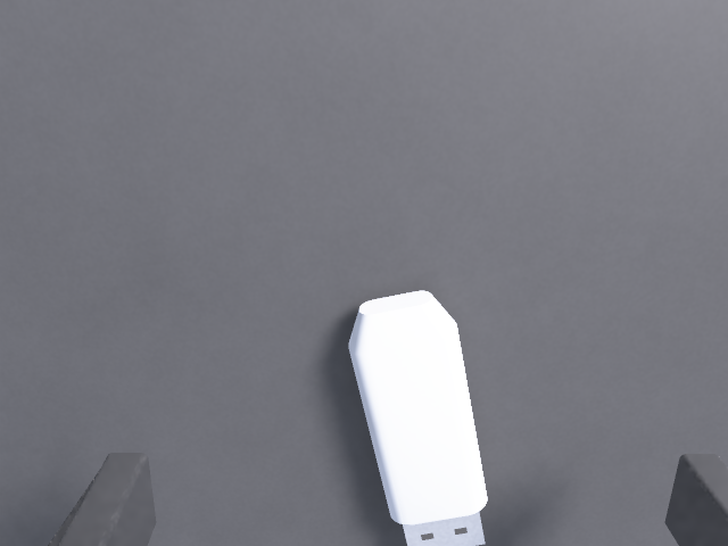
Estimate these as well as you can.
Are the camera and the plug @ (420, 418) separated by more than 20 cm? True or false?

False.

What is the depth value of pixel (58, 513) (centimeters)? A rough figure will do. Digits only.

13

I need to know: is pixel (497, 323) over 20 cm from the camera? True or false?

False.

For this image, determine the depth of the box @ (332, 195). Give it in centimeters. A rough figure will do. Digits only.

10

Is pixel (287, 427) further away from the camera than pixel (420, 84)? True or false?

True.

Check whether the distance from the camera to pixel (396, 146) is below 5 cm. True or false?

False.

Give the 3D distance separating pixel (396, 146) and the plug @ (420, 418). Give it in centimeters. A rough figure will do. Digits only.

4

